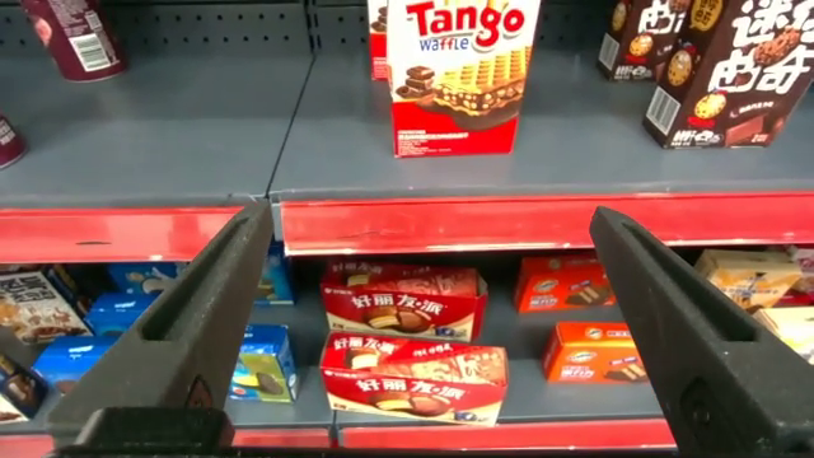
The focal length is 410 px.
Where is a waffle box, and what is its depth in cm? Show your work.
Location: (391, 375)
Edge pixels: (323, 370), (506, 387)
Size in the image = √((506 - 323)² + (387 - 370)²) = 184 px
Real size ≈ 22.6 cm
Depth = focal length · real size / size in the image = 410 · 22.6 / 184 = 50.4 cm
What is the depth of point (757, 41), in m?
0.28
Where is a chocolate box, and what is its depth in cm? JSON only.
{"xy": [733, 84], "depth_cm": 29.9}
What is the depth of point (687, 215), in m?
0.30
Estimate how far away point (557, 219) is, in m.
0.30
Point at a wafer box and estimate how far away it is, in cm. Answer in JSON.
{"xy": [592, 354], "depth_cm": 55.7}
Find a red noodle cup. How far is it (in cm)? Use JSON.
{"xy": [71, 29], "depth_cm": 42.3}
